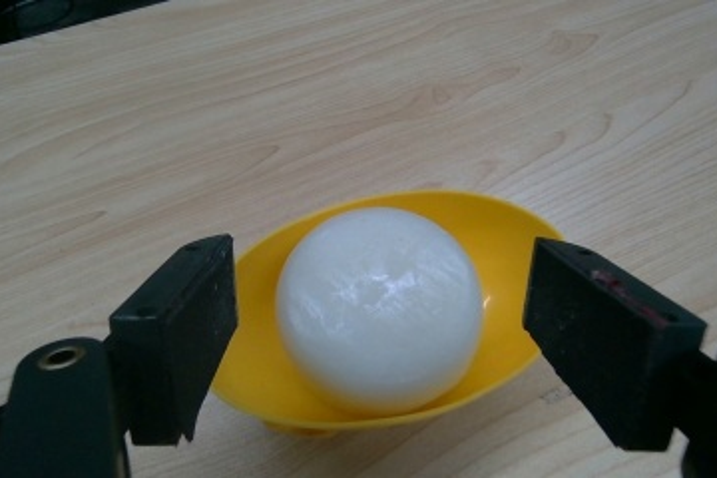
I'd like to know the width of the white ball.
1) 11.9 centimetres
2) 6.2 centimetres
2
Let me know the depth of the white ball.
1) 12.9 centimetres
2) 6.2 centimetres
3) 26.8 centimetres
1
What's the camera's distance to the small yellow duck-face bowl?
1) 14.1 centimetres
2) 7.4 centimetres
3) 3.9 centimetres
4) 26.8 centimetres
1
